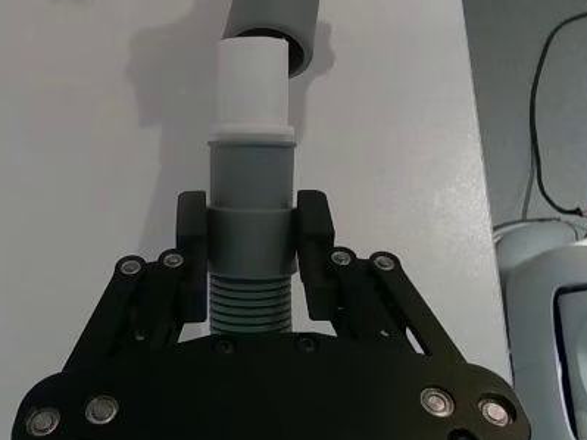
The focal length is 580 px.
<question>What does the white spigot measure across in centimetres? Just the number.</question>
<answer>2.1</answer>
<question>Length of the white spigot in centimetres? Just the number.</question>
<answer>3.1</answer>
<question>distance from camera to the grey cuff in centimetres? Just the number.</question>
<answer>16.9</answer>
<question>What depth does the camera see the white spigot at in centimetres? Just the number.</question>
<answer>17.2</answer>
